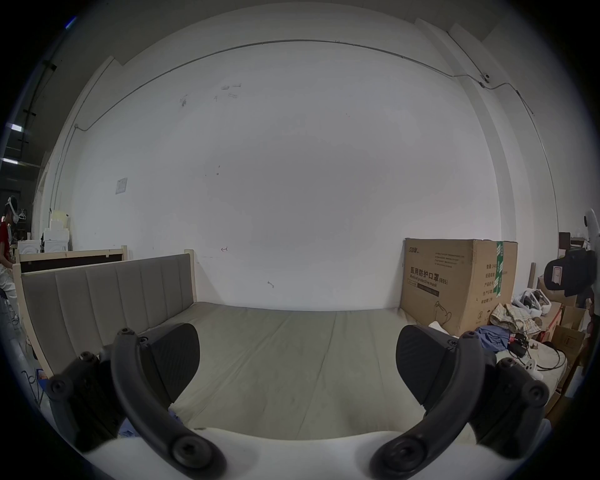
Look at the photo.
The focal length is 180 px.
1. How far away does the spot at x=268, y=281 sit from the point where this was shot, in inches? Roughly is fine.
45 in from the camera.
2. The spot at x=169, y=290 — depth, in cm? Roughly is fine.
Roughly 84 cm.
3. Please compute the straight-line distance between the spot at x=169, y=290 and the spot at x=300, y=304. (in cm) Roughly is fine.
Looks like 84 cm.
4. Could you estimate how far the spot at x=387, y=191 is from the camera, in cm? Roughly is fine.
Approximately 111 cm.
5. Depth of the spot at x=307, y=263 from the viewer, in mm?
1139 mm or so.
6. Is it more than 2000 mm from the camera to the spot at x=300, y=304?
No.
